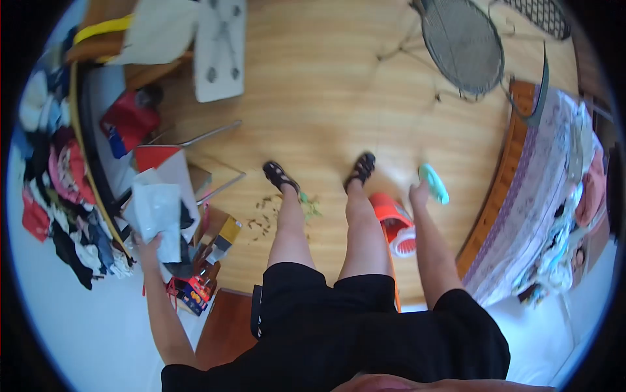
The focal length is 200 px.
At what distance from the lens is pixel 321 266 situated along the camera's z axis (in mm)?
1600

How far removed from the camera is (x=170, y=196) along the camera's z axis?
1.359 ft

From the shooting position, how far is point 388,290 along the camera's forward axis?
1.675 feet

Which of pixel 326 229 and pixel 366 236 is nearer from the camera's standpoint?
pixel 366 236

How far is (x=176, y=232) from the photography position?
1.471ft

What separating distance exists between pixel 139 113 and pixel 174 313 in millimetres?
1289

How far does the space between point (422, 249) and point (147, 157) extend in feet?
4.005

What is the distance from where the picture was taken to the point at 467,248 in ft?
4.425

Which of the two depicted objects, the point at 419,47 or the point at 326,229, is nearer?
the point at 419,47

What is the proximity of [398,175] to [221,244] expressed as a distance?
1.272m

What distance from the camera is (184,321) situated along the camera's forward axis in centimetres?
129.5

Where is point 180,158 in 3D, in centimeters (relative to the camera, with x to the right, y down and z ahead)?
(-53.7, -14.1, 66.2)

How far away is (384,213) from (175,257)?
977 millimetres

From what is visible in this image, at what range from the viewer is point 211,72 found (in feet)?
2.097

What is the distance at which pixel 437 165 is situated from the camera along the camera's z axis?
1.079 metres

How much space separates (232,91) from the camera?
85.6cm

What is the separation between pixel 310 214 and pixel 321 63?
916mm

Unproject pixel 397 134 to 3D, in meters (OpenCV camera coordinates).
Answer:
(0.455, -0.330, 1.015)

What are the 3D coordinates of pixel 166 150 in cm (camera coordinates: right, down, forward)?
(-76.0, -22.3, 79.9)

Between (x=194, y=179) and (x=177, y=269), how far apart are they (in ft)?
3.057
